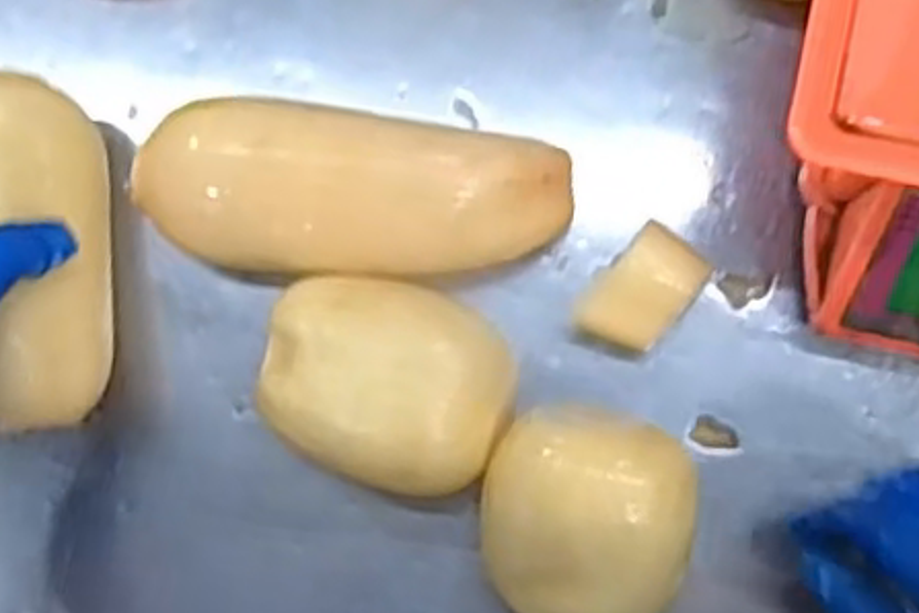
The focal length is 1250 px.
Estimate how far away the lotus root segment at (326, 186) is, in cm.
50.6
